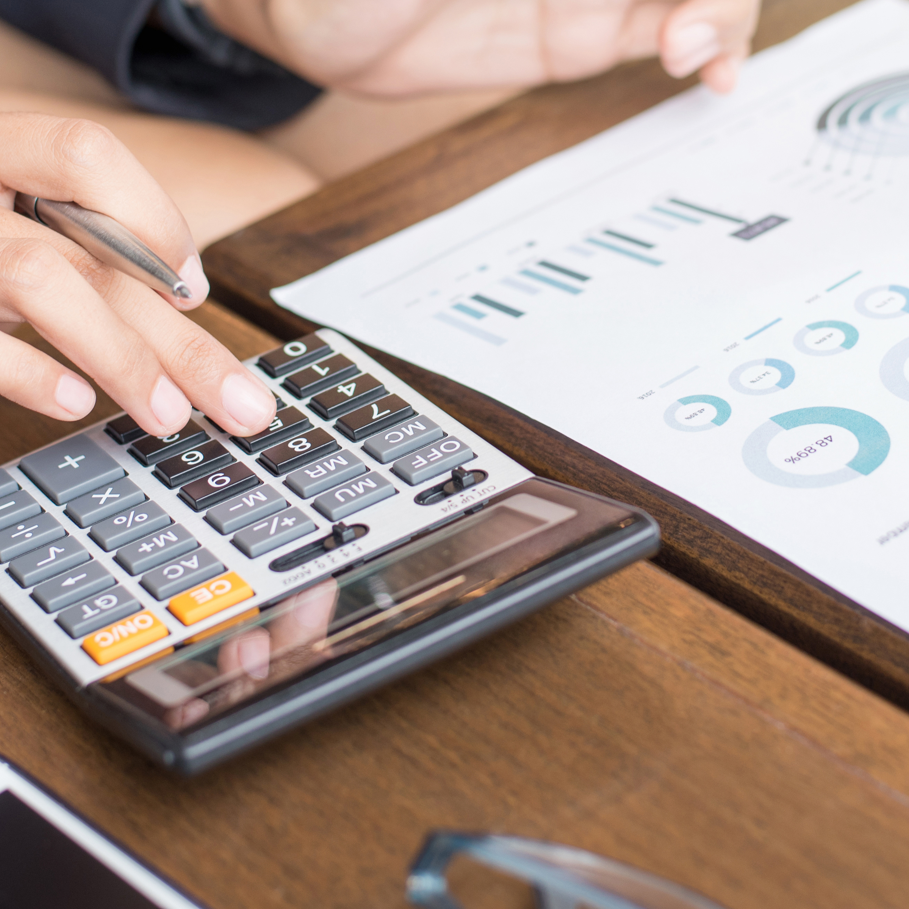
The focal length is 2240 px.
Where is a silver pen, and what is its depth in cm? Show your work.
Location: (105, 242)
Edges: (18, 196), (190, 294)
Size in the image = √((190 - 18)² + (294 - 196)²) = 198 px
Physical size ≈ 5.0 cm
Depth = focal length · physical size / size in the image = 2240 · 5.0 / 198 = 56.6 cm
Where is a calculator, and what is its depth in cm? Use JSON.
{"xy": [266, 556], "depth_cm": 50.8}
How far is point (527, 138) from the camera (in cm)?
68.7
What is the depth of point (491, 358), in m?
0.58
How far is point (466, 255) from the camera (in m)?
0.63
